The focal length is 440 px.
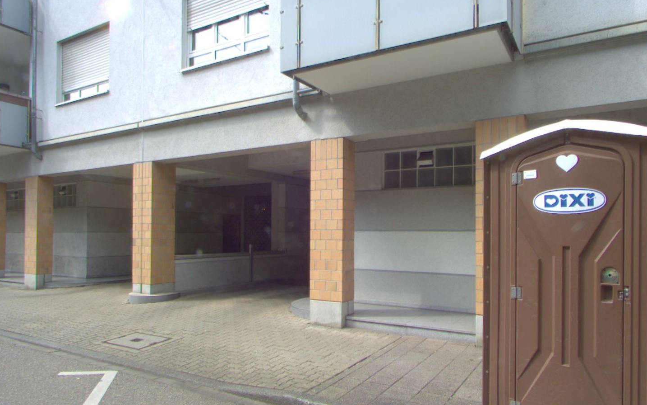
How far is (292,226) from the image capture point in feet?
43.5

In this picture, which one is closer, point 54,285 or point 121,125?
point 121,125

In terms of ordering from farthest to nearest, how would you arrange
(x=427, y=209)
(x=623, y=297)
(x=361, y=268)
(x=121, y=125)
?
(x=121, y=125)
(x=361, y=268)
(x=427, y=209)
(x=623, y=297)

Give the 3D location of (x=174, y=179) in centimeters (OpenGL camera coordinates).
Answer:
(-318, 48, -963)

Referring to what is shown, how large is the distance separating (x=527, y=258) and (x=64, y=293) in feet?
34.9

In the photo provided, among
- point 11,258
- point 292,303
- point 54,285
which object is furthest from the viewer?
point 11,258

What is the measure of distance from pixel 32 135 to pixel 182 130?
18.5 ft

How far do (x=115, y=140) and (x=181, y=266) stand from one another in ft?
9.89

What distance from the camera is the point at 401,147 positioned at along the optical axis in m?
7.68

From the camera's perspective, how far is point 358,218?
8.03 m

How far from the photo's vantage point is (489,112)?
18.6 feet

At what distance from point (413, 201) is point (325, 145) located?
1797 millimetres

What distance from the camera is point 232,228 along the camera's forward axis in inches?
699

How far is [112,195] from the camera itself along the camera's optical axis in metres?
13.3

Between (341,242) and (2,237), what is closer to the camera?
(341,242)

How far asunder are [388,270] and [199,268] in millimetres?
4695

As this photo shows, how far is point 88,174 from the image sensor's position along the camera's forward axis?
1278 cm

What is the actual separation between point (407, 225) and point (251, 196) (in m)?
9.79

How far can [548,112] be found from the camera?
5316 millimetres

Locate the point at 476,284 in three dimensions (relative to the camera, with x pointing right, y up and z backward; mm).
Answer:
(2417, -1250, -6868)

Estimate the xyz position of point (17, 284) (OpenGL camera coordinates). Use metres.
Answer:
(-8.31, -2.13, -12.18)

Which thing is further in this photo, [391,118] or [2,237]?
[2,237]

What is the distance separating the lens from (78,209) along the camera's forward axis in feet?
42.7
